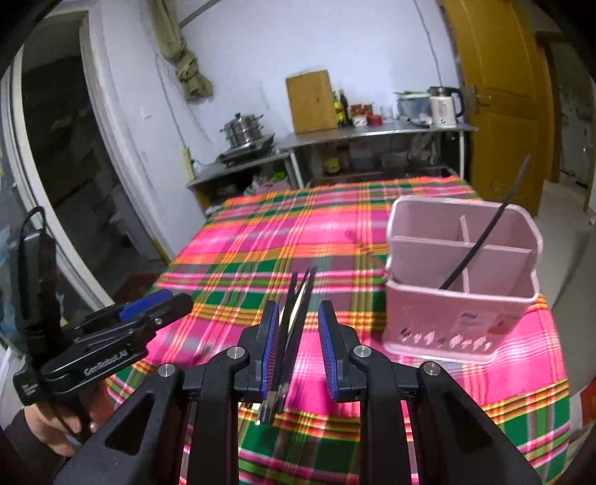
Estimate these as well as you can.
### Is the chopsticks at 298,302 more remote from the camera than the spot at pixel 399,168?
no

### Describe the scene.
A black gripper reaches over a table covered with a bright plaid cloth, with dark sticks between its jaws. A pink divided container with a dark stick in it stands to the right. Behind the table are a counter with kitchen items, a white wall and a yellowish-brown door.

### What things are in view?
Gripper, chopsticks, pink holder, plaid tablecloth, pot, kettle, cutting board, bottles, door

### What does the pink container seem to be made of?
Plastic

